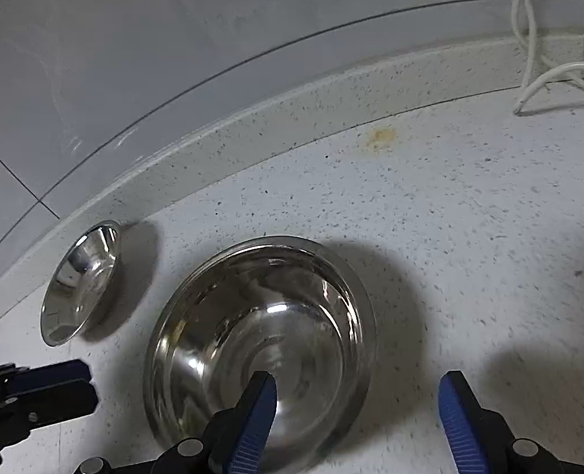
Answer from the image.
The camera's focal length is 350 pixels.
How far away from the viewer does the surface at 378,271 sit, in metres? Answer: 0.201 m.
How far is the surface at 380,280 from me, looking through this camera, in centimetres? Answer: 19.7 cm.
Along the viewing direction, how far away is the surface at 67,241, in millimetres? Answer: 318 mm.
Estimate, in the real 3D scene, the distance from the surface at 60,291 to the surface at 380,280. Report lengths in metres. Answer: 0.321 m.
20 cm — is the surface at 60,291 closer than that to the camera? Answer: No.
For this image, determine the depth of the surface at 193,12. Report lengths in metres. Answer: 0.176 m.
